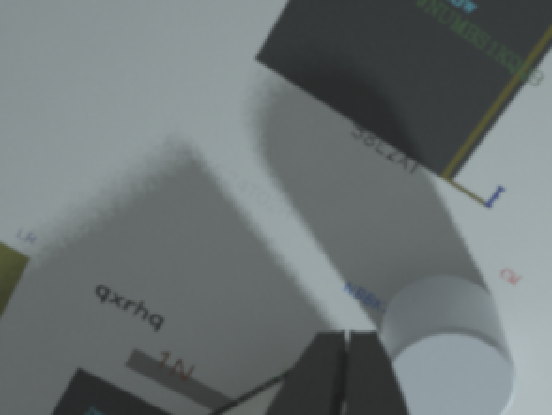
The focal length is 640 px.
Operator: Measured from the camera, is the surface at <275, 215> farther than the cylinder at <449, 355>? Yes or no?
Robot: Yes.
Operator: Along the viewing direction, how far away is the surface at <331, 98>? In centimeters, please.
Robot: About 17.1 cm from the camera.
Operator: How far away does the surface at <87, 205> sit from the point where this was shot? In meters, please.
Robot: Around 0.196 m.
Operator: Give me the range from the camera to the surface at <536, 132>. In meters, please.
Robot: Roughly 0.164 m from the viewpoint.
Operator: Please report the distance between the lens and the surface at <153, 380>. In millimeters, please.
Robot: It's roughly 217 mm from the lens.
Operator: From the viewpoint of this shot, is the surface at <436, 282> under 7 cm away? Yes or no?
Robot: No.
